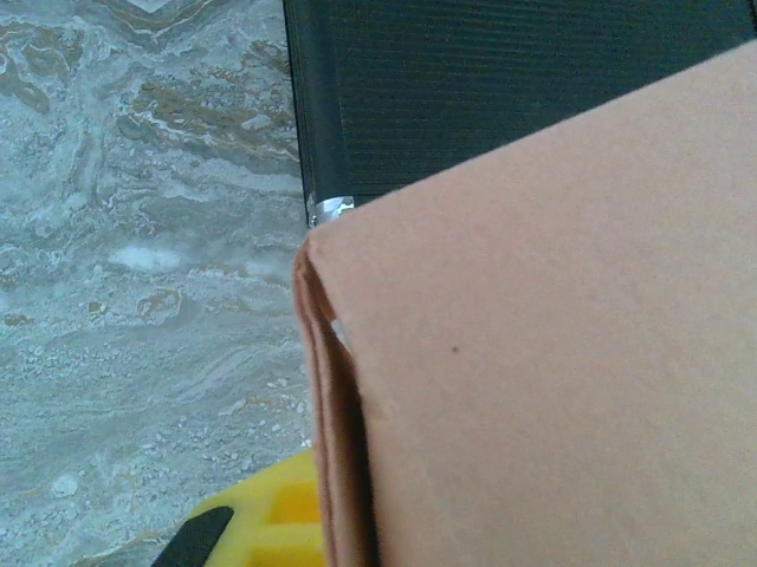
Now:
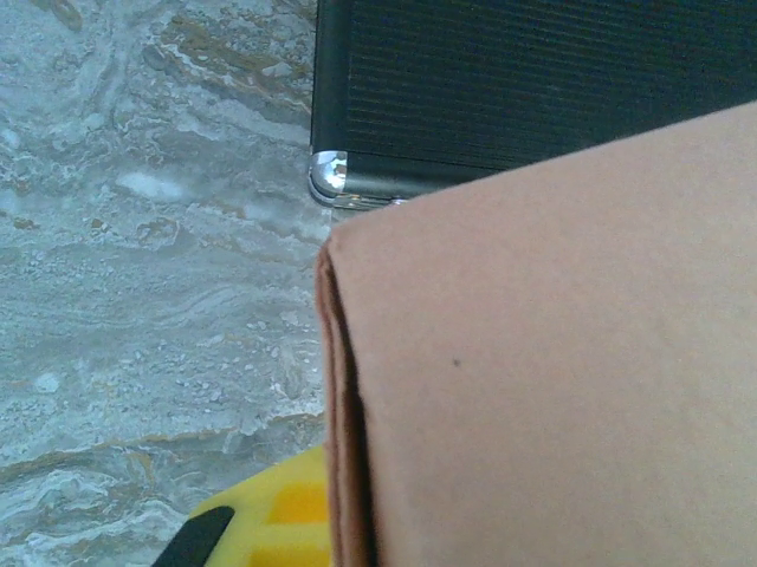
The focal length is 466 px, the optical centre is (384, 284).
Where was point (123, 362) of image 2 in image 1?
[144, 447]
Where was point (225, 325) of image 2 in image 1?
[244, 389]
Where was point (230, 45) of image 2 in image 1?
[205, 104]
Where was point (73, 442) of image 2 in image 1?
[102, 544]
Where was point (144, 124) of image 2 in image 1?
[129, 196]
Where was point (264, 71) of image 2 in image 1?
[243, 125]
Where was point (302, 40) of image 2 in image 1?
[276, 90]
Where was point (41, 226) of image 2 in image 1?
[35, 319]
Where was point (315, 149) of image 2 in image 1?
[318, 197]
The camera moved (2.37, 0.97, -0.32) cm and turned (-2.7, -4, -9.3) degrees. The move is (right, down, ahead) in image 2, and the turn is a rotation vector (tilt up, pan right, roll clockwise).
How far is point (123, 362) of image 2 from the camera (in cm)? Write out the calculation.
Match in image 1: (144, 447)
Lens distortion: small
Without the rotation = (144, 447) rotated by (2.7, 4, 9.3) degrees = (166, 382)
Parallax in x = 166 - 123 = 43 px
Pixels from centre = 166 - 384 = -218 px
Depth = (focal length * move right - pixels from centre * move ahead) / parallax = (466 * 2.37 - (-218) * (-0.32)) / 43 = (1104.42 - 69.76) / 43 = 1034.66 / 43 = 24.1 cm
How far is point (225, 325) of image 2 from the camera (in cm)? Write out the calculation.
Match in image 1: (244, 389)
Lens distortion: small
Without the rotation = (244, 389) rotated by (2.7, 4, 9.3) degrees = (267, 344)
Parallax in x = 267 - 225 = 42 px
Pixels from centre = 267 - 384 = -117 px
Depth = (focal length * move right - pixels from centre * move ahead) / parallax = (466 * 2.37 - (-117) * (-0.32)) / 42 = (1104.42 - 37.44) / 42 = 1066.98 / 42 = 25.4 cm
